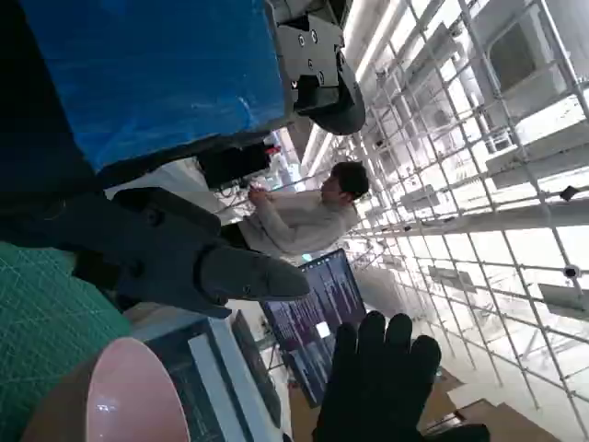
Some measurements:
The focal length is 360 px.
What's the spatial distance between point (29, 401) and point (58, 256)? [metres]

I get 0.186 m.

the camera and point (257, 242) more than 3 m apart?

no

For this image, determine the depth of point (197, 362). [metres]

The depth is 1.084 m.

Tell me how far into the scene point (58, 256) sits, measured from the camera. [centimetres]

Close to 46.1 cm.

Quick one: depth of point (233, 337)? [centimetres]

It's about 108.5 cm away.

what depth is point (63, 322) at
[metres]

Its depth is about 0.425 m.

